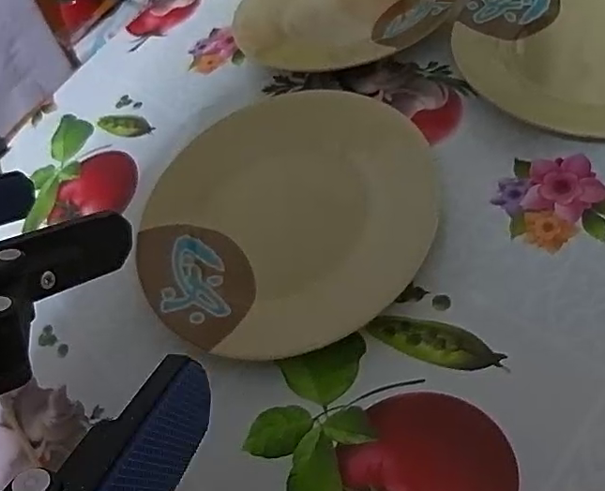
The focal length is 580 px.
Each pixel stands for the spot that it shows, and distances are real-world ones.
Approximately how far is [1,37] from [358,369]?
1.11 meters

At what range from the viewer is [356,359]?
226mm

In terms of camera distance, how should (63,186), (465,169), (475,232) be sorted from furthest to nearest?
(63,186), (465,169), (475,232)

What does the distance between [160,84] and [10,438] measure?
0.24 meters

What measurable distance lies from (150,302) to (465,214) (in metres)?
0.15

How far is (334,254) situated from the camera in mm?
253

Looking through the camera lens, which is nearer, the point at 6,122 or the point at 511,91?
the point at 511,91

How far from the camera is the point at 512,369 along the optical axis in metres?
0.20

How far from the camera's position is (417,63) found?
0.31 metres

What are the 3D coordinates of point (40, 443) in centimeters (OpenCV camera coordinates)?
(-12.9, 9.4, 24.6)

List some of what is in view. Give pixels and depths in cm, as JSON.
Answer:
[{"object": "floral tablecloth", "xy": [580, 306], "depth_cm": 20.8}]

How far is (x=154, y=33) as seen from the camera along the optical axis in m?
0.42

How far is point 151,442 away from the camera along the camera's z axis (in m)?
0.09

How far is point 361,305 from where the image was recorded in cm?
22.8

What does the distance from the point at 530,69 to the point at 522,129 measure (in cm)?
3.9

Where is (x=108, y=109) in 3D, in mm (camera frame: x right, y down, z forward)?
(-137, -89, 376)

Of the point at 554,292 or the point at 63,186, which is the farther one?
the point at 63,186

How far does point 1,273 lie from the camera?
5.11 inches
